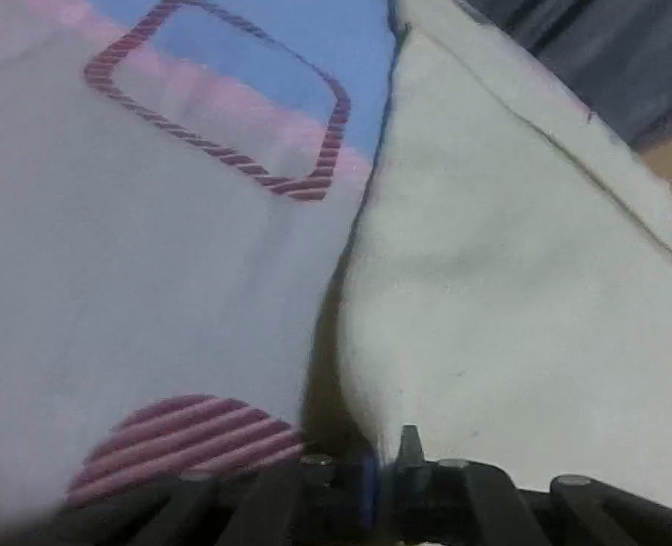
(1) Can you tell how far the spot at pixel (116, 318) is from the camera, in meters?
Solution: 0.115 m
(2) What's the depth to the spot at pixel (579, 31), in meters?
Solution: 1.217 m
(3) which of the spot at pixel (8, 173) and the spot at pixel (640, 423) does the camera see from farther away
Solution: The spot at pixel (640, 423)
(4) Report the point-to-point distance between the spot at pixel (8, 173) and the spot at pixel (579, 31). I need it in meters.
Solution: 1.426 m
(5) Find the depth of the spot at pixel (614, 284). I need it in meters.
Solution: 0.293 m
